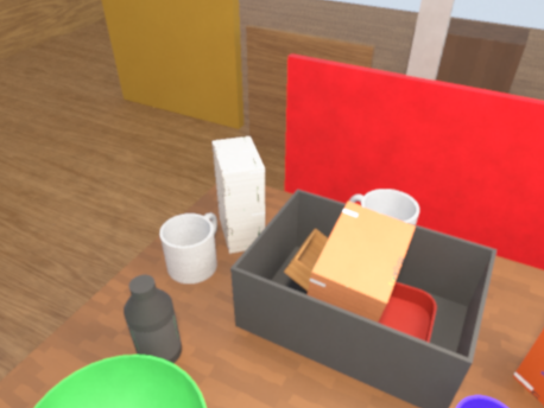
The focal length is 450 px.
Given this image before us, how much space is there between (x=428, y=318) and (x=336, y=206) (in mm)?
214

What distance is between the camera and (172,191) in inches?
83.71

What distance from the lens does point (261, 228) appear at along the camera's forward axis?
752mm

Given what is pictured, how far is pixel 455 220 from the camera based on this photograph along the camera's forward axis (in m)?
1.118

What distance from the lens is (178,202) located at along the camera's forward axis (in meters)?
2.059

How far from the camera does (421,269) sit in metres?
0.675

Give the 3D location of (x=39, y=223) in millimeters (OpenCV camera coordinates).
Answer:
(-996, 87, 1935)

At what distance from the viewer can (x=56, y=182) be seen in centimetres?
218.7

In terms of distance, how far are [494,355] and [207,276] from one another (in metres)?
0.439

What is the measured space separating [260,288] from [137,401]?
20.2cm

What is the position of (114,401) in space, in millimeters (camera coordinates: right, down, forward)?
(-190, 239, 528)

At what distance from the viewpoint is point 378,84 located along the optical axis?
1030mm

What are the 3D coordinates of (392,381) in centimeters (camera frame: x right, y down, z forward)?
(15.0, 22.0, 54.0)

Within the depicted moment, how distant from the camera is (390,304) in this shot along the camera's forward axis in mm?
670

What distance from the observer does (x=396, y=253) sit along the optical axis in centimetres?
56.2
